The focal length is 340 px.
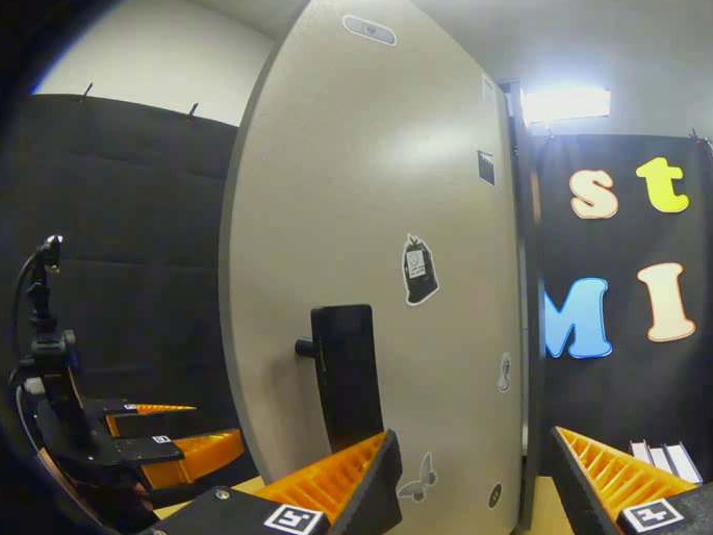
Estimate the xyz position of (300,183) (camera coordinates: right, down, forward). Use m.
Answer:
(-0.031, -0.048, 0.166)

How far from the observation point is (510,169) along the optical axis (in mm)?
378

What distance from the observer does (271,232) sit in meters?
0.153

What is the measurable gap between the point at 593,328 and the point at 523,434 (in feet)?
2.112

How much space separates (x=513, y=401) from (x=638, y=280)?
0.796 metres

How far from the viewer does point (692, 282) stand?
61.5cm

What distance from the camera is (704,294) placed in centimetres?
57.6

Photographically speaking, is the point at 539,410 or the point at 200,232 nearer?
the point at 539,410

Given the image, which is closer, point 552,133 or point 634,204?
point 634,204

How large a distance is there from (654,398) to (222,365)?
51.96 inches

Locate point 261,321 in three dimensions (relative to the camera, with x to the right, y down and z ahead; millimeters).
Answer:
(-44, 26, 145)

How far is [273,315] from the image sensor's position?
149mm

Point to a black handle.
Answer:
(345,377)

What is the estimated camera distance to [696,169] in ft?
2.276

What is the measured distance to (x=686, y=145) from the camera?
0.740 m

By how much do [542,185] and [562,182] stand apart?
78 millimetres

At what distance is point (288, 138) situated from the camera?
161mm

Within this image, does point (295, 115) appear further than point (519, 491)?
No
